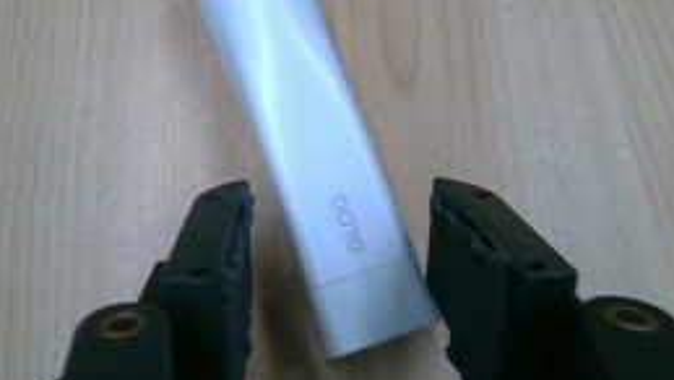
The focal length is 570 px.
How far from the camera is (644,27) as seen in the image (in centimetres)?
13.7

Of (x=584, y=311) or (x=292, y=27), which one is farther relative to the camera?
(x=292, y=27)

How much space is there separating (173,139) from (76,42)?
0.034 metres

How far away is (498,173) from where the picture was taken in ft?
0.405

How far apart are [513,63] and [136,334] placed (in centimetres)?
10.3

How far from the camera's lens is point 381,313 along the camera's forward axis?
9.3cm

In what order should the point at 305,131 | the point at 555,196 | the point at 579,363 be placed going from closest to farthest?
1. the point at 579,363
2. the point at 305,131
3. the point at 555,196

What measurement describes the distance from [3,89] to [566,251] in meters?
0.126

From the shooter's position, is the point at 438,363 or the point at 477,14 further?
the point at 477,14

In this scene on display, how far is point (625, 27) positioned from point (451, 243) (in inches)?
3.36

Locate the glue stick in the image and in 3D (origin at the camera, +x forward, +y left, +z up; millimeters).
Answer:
(308, 128), at (100, 5, 11)

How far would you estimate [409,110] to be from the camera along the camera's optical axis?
0.126 metres

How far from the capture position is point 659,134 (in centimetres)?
12.9

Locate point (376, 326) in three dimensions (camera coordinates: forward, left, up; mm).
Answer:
(93, -6, -22)

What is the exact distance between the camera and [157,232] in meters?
0.114

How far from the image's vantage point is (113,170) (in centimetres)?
11.7

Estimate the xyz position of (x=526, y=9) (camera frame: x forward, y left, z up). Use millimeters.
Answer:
(136, -44, 43)

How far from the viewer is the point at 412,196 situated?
4.74 inches
